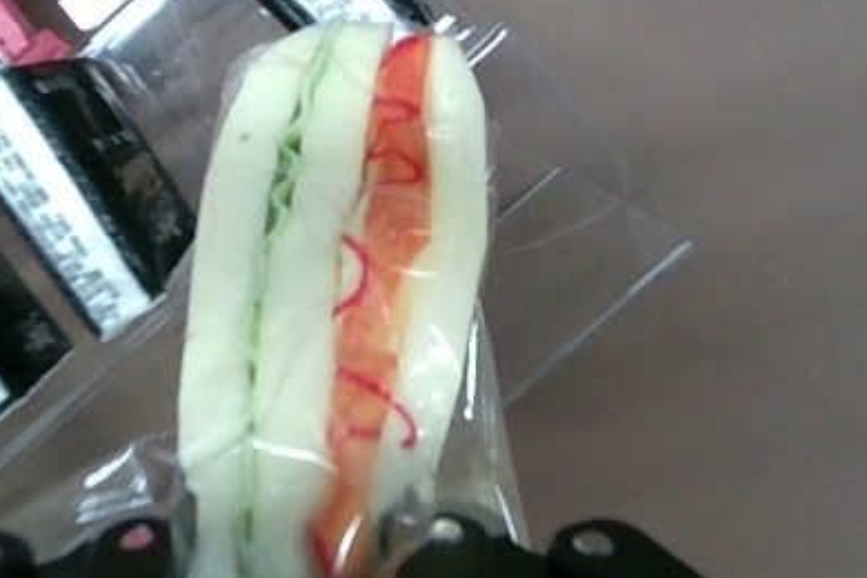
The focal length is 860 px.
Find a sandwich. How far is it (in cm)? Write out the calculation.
Position in the image: (336, 278)
Edge pixels: (182, 348), (460, 379)
Size in pixels = sqrt((460 - 182)^2 + (379 - 348)^2) = 280 px
Real size: about 4.1 cm
Depth = focal length * real size / size in pixels = 860 * 4.1 / 280 = 12.6 cm
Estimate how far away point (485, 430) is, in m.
0.124
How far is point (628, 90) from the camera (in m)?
0.360
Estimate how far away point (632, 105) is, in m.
0.361
